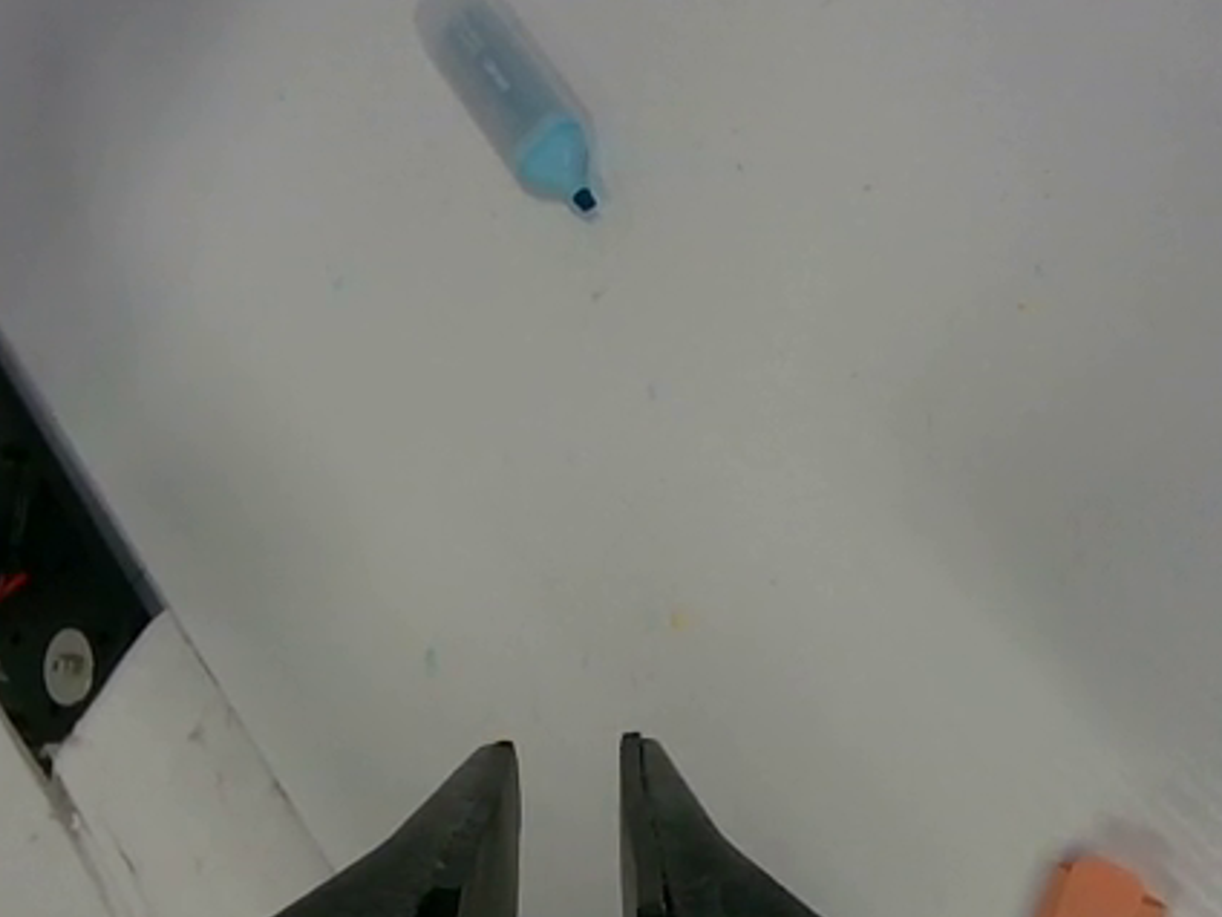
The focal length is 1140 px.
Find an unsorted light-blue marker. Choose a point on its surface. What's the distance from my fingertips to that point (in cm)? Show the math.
Where the fingertips would meet: pixel (568, 764), depth ~ 14.9 cm
Unsorted light-blue marker: pixel (482, 53), depth ~ 34.2 cm
Forward = object depth - fingertip depth = 34.2 - 14.9 = 19.3 cm
Right of the fingertips ~ -3.3 cm
Down from the fingertips ~ -18.9 cm
Total distance = sqrt(forward**2 + right**2 + down**2) = sqrt(19.3**2 + (-3.3)**2 + (-18.9)**2) = 27.2 cm
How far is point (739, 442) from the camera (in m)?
0.301
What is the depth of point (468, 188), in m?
0.356
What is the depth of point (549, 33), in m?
0.344
